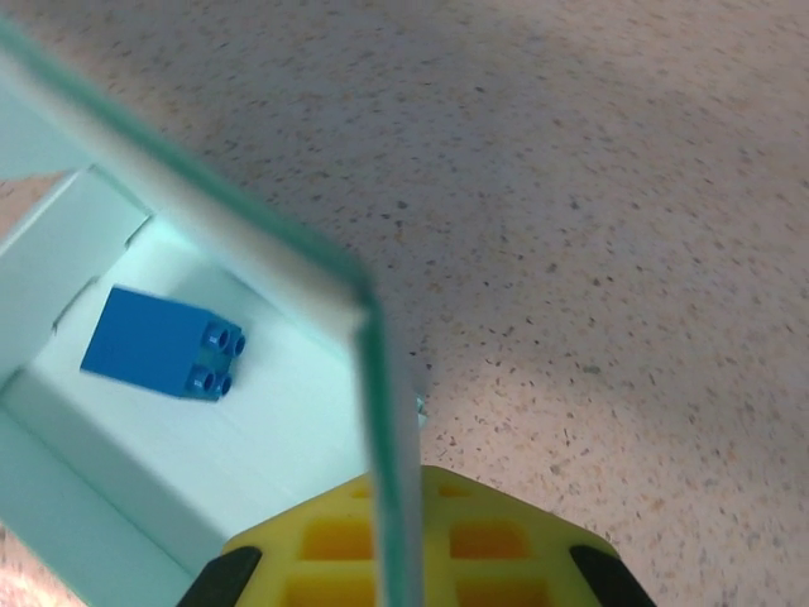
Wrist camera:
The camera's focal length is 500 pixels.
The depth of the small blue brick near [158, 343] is 0.170 meters.
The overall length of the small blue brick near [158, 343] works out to 0.050 meters.
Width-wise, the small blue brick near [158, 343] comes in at 0.031 meters.
